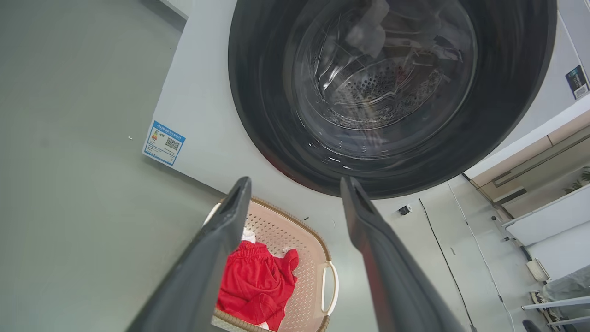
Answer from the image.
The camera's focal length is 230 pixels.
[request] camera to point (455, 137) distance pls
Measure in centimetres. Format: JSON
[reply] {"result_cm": 42}
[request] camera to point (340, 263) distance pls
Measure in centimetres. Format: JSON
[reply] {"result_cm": 81}
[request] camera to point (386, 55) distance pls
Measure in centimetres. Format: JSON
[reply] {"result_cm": 38}
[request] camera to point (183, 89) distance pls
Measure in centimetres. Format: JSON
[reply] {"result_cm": 40}
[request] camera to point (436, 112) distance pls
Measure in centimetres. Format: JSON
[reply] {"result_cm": 41}
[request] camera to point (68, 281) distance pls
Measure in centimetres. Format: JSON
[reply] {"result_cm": 34}
